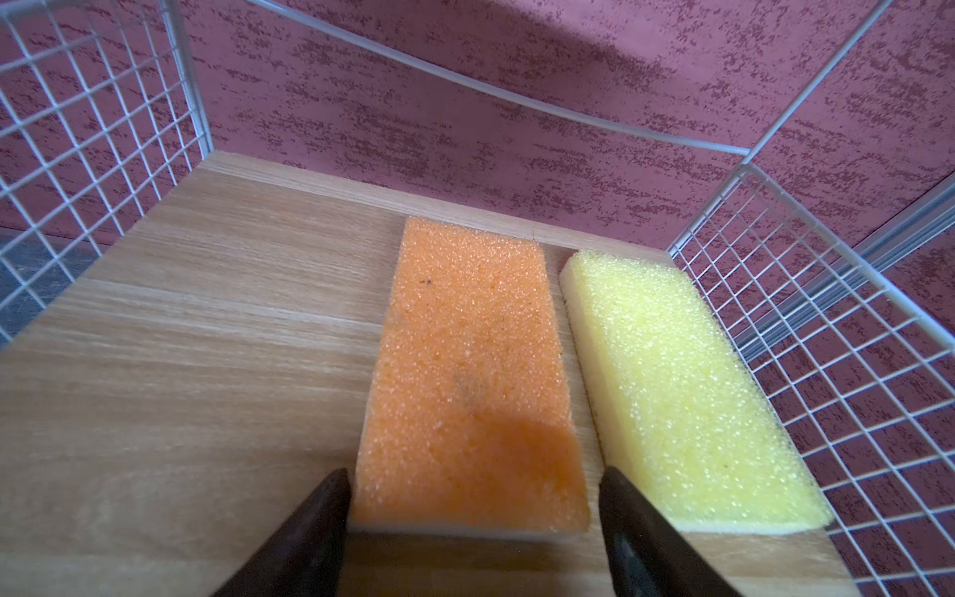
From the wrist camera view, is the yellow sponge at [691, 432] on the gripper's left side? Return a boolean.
False
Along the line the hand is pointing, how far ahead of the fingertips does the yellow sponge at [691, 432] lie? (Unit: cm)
2.6 cm
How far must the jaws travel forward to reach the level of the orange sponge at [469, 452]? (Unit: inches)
0.3 in
